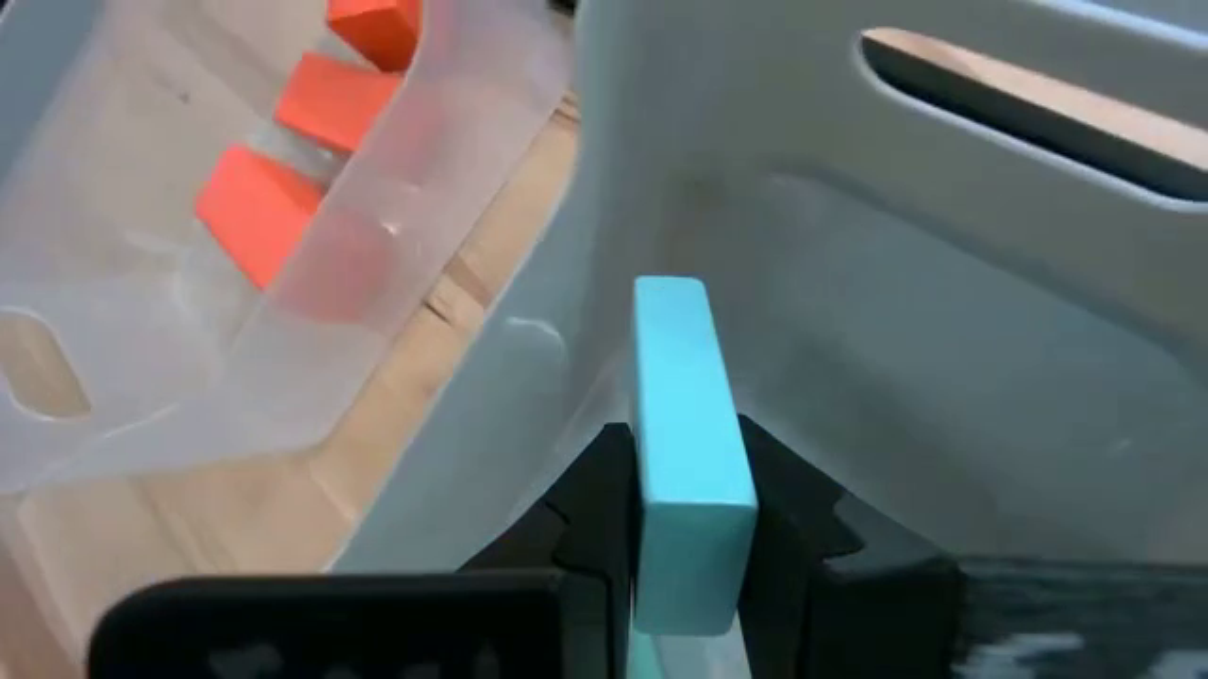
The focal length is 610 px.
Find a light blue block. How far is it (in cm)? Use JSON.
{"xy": [693, 470], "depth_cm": 7.8}
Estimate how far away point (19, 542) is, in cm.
28.5
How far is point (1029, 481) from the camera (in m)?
0.132
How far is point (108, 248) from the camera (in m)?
0.301
